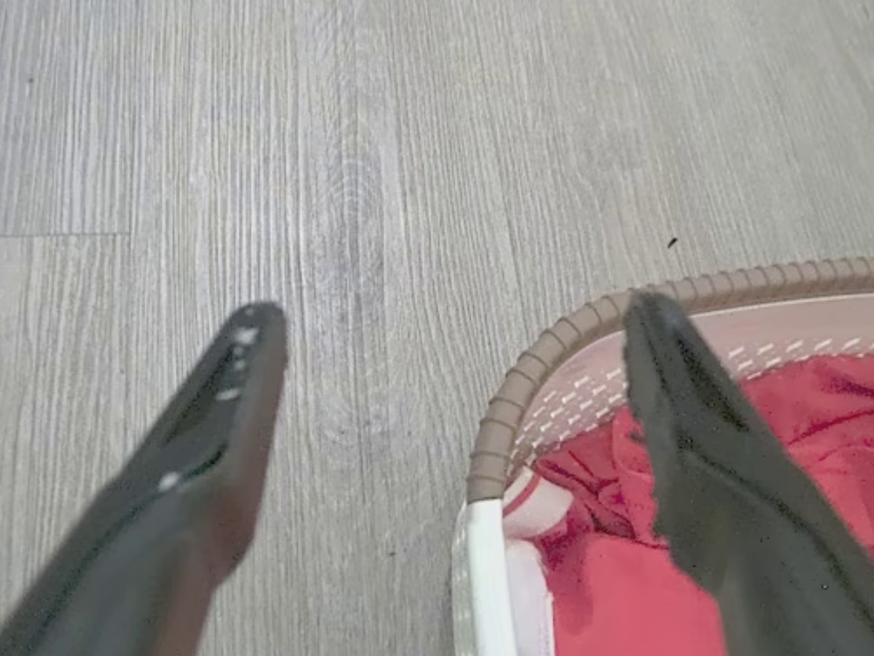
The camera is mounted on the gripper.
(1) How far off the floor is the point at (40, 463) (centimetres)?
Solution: 0.0 centimetres.
